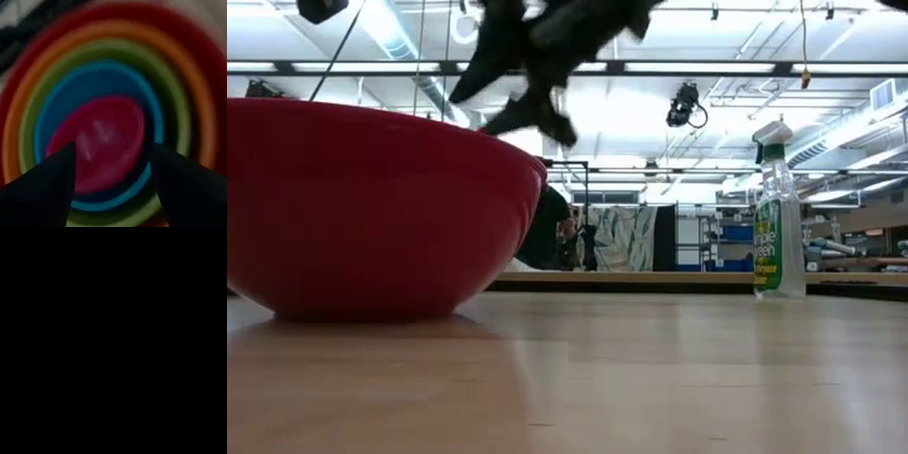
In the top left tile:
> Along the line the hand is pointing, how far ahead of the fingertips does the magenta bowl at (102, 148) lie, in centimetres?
7.8
